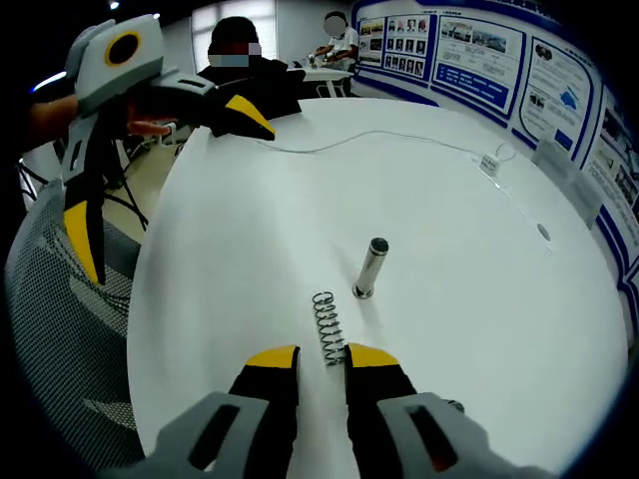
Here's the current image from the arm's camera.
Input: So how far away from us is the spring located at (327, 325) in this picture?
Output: 14.4 centimetres
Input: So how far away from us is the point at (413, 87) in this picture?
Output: 212.9 centimetres
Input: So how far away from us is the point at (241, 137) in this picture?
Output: 35.8 centimetres
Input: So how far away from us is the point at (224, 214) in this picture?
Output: 21.6 centimetres
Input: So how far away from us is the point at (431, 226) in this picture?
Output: 20.8 centimetres
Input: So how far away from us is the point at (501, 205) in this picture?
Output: 24.7 centimetres
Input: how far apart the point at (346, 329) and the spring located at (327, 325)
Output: 1.4 centimetres
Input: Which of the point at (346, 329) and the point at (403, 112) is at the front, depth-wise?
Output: the point at (346, 329)
